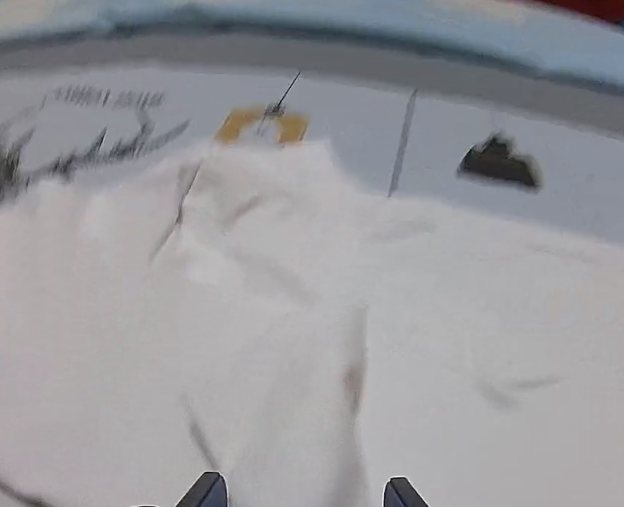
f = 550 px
[request] If you measured from the camera, would the point at (x=430, y=263) or the point at (x=385, y=390) be closer?
[reply] The point at (x=385, y=390).
[request] Of the two, the point at (x=114, y=430) and the point at (x=299, y=204), which is closest to the camera?
[reply] I'd say the point at (x=114, y=430).
[request] I'm wondering how far the point at (x=409, y=140) is from the point at (x=580, y=188).
[reply] I'd say 4.9 inches.
[request] closer one? the point at (x=580, y=188) / the point at (x=146, y=115)
[reply] The point at (x=580, y=188), by the look of it.
[request] Estimate the distance that separates the point at (x=385, y=390) and the point at (x=146, y=115).
[reply] They're about 11.7 inches apart.
[request] Looking at this photo, what's the depth of the point at (x=409, y=140)?
[reply] It's roughly 15.1 inches from the lens.
